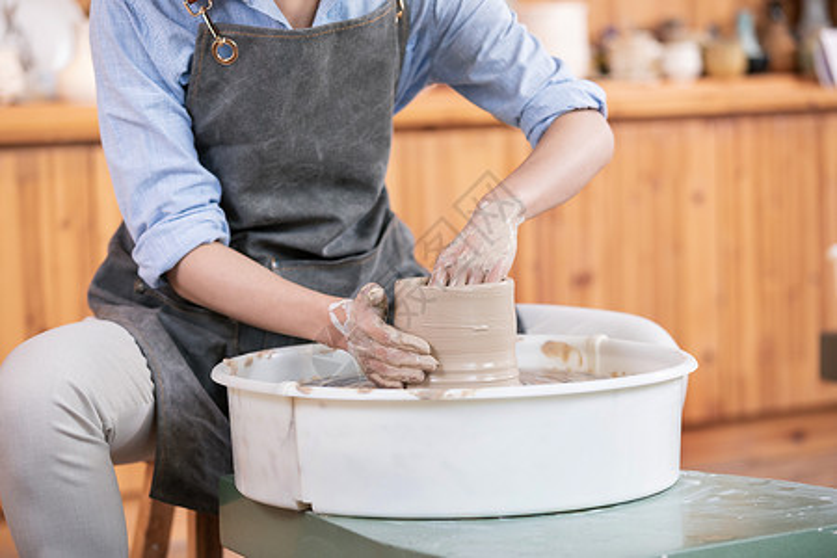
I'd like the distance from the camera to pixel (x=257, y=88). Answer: In this image, the depth of pixel (x=257, y=88) is roughly 1.98 meters.
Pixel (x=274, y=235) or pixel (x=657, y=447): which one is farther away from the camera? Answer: Seen from the camera, of pixel (x=274, y=235) and pixel (x=657, y=447) the further one is pixel (x=274, y=235).
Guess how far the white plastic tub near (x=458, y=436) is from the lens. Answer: The white plastic tub near (x=458, y=436) lies at roughly 1.63 meters from the camera.
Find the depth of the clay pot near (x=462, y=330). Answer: In camera coordinates, the clay pot near (x=462, y=330) has a depth of 1.76 meters.
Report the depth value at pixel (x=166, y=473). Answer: The image puts pixel (x=166, y=473) at a depth of 1.93 meters.
